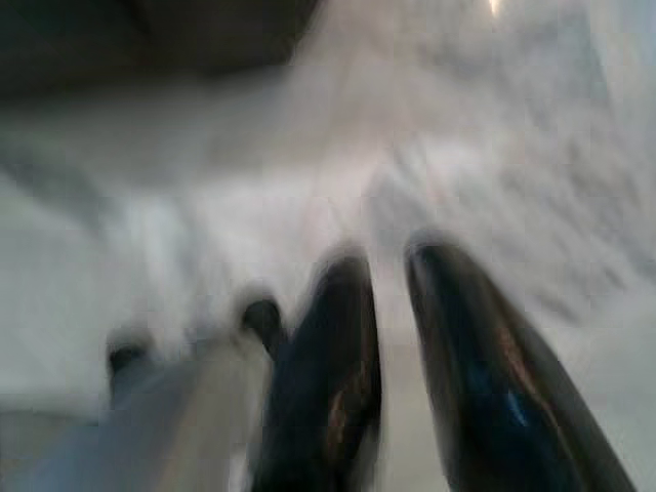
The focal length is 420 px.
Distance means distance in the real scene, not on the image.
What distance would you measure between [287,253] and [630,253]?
0.533 meters

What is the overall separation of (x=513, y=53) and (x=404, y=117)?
190mm

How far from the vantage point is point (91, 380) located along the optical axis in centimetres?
58.4

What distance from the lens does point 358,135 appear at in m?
0.615

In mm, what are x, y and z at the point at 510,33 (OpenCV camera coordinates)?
(277, -311, 616)

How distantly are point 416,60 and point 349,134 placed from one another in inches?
5.96

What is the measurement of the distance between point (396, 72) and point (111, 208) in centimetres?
46.6

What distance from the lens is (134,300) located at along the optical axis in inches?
23.54

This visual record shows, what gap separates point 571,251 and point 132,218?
2.175 feet

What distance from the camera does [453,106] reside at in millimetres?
621

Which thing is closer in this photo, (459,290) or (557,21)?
(459,290)

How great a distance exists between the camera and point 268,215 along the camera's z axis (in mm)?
610

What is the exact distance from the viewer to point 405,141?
61.5cm

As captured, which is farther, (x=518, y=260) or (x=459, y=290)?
(x=518, y=260)

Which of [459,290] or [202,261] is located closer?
[459,290]

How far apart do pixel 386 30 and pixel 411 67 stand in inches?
2.57

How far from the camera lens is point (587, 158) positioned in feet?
2.044

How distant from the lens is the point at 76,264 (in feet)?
1.938

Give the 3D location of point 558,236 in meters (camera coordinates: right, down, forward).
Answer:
(0.356, -0.006, 0.632)

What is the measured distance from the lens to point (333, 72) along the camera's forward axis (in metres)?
0.612

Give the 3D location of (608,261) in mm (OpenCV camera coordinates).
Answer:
(438, 34, 637)
